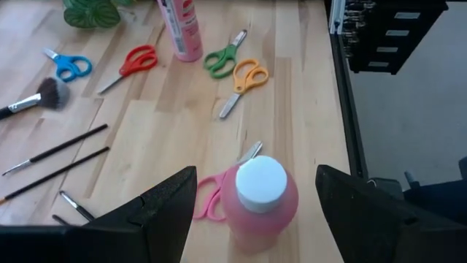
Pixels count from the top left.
Taking error as where the robot ended minus where it should be, in image x increasing rightward: if it should be at the pink bottle seen at (190,43) but ended at the white cap seen at (261,175), is the error negative or positive?
Positive.
If the robot exchanged the positions of the pink bottle seen at (190,43) and the white cap seen at (261,175), would the pink bottle seen at (190,43) appear on the left or right of the white cap seen at (261,175)?
Right.
With view-space z negative in front of the camera, would the white cap seen at (261,175) or the pink bottle seen at (190,43) have a z of smaller magnitude? Answer the white cap seen at (261,175) or the pink bottle seen at (190,43).
The white cap.
